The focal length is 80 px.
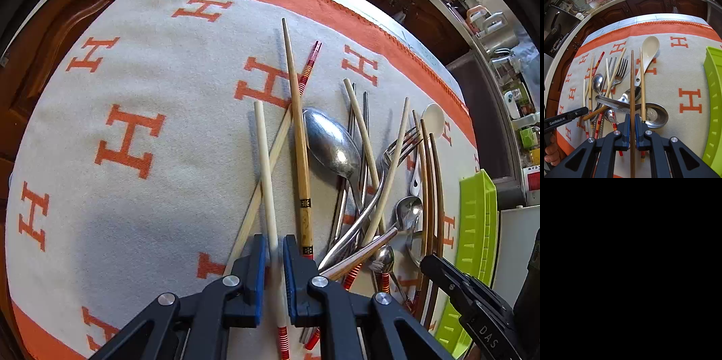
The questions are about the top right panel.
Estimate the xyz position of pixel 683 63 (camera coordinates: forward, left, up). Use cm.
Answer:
(14.8, -10.6, 5.6)

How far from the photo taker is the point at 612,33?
280 mm

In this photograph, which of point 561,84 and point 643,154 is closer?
point 643,154

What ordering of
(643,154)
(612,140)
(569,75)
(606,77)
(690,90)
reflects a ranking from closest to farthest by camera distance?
(612,140), (643,154), (690,90), (606,77), (569,75)

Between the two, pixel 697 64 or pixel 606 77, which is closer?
pixel 697 64

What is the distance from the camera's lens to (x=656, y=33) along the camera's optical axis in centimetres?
20.2

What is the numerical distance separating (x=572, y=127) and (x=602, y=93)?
17.0 centimetres

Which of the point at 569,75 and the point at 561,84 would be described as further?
the point at 561,84

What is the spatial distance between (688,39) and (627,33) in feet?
0.645

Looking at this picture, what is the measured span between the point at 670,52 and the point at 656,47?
36 mm

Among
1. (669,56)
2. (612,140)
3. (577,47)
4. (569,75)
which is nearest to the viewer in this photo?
(612,140)

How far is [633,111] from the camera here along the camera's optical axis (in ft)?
0.388

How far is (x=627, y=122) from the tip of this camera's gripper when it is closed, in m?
0.035

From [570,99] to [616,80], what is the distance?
0.208 meters

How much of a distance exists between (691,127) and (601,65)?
0.867 ft

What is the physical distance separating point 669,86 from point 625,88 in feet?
0.291

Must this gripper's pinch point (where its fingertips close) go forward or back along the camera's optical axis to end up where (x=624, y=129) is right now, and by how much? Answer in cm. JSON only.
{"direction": "back", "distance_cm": 4.7}

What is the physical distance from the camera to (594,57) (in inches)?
10.30

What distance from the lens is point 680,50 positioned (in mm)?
159

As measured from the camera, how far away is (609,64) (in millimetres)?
216

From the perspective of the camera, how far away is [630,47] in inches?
8.33

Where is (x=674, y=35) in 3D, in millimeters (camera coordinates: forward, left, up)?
(178, -117, 152)

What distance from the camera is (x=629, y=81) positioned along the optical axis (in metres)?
0.177

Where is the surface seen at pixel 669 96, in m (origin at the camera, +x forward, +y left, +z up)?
(0.139, -0.066, -0.012)

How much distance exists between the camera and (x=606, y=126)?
0.160 meters

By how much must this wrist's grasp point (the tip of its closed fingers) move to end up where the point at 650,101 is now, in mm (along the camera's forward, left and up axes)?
(21, -33, 22)

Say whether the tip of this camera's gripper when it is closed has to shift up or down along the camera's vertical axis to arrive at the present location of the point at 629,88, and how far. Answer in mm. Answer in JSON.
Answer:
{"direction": "up", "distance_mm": 46}
